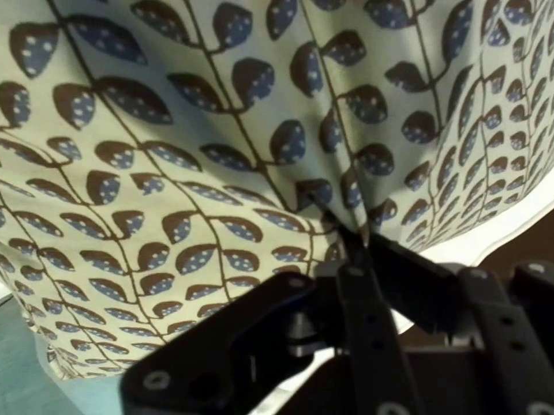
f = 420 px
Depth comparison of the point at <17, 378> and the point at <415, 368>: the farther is the point at <17, 378>.
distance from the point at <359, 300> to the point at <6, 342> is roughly 0.842 m
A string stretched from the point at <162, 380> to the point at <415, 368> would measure 0.052 m.
